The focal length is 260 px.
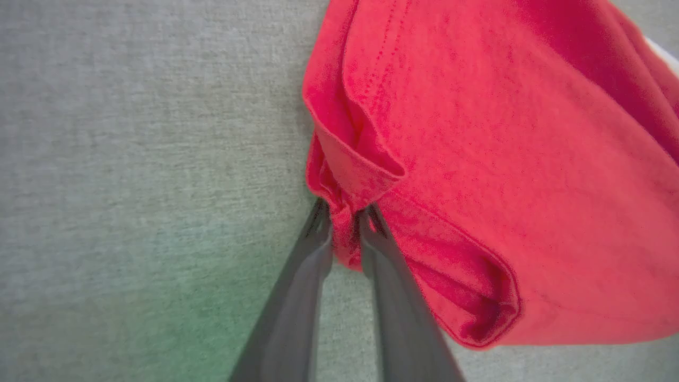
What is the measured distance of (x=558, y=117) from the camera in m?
0.16

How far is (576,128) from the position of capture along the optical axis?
0.17 metres

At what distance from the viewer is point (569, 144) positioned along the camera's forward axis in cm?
16.4

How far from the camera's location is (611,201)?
6.47 inches

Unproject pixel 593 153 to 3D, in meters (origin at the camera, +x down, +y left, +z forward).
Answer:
(-0.019, -0.171, 0.167)

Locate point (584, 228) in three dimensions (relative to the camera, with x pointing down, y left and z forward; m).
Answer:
(0.030, -0.156, 0.159)

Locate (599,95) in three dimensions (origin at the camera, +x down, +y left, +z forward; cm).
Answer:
(-5.8, -17.7, 16.8)

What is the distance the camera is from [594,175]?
0.17m

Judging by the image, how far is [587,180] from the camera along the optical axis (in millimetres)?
164

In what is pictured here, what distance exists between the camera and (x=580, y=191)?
163 millimetres

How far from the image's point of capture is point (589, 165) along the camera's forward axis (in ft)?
0.54

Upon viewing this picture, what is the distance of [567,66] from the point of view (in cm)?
16.9
